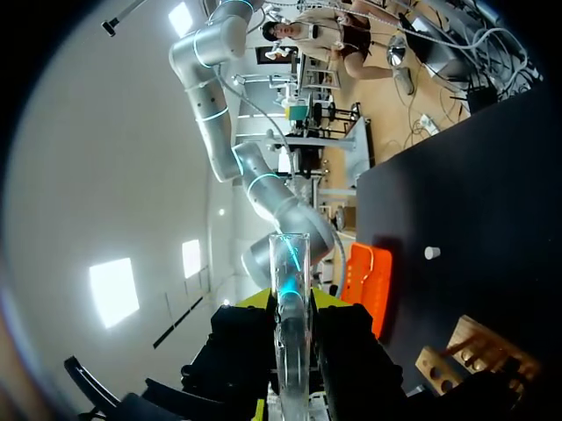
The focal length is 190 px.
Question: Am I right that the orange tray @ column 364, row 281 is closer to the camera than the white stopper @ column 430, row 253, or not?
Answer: no

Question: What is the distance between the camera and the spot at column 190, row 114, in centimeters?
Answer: approx. 252.1 cm

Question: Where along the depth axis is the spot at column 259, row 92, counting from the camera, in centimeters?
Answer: approx. 523.7 cm

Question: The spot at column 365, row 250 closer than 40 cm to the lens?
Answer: no

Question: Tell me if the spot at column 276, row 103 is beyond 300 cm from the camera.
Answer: yes

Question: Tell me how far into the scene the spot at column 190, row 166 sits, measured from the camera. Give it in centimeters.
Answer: approx. 284.0 cm

